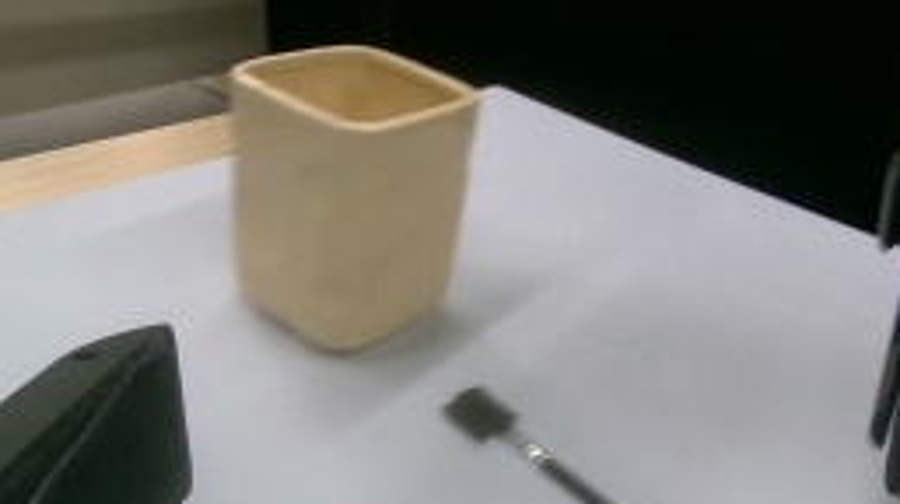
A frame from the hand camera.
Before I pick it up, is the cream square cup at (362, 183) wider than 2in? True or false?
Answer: True.
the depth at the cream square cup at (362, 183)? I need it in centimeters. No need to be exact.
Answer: 29
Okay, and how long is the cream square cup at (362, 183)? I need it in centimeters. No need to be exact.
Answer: 14
